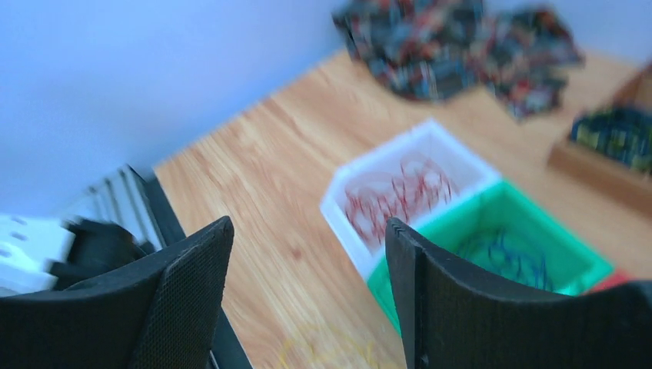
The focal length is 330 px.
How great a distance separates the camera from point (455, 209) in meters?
0.341

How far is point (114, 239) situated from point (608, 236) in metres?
0.546

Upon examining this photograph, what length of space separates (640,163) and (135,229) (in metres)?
0.682

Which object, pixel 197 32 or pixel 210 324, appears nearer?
pixel 210 324

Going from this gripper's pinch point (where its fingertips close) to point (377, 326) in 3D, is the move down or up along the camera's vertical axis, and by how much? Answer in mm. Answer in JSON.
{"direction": "down", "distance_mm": 139}

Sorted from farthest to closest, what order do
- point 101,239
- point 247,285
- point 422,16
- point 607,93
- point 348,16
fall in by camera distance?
1. point 348,16
2. point 422,16
3. point 607,93
4. point 247,285
5. point 101,239

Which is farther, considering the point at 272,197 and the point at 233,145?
the point at 233,145

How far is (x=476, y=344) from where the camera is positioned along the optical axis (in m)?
0.063

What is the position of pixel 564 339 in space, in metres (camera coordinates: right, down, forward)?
(0.033, 0.022, 0.045)

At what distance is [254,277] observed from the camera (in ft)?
1.426

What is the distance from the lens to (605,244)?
0.360 m

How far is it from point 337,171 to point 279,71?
1.072 ft

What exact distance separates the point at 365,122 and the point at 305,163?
128 mm

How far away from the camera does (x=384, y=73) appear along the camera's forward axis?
1.964ft

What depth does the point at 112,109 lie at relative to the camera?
0.575 metres

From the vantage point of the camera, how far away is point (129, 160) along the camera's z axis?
64.2 centimetres

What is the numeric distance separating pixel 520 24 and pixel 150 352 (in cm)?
73.4

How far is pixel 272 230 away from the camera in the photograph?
47.5 cm

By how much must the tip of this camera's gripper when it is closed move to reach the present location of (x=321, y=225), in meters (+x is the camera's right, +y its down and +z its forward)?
(0.004, 0.040, 0.312)

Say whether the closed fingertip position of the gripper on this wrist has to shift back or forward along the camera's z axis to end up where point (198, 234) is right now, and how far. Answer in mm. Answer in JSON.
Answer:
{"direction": "back", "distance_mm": 31}

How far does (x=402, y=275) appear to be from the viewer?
0.118 metres

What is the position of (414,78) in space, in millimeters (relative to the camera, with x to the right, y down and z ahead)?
(162, -184, 581)

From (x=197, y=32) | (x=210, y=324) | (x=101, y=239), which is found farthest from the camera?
(x=197, y=32)

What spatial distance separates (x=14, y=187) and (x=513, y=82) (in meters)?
0.849

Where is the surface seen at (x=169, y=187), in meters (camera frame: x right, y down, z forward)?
(-0.273, 0.008, 0.586)

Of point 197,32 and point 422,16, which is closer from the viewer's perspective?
point 197,32

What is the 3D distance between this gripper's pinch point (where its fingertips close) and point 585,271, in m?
0.282
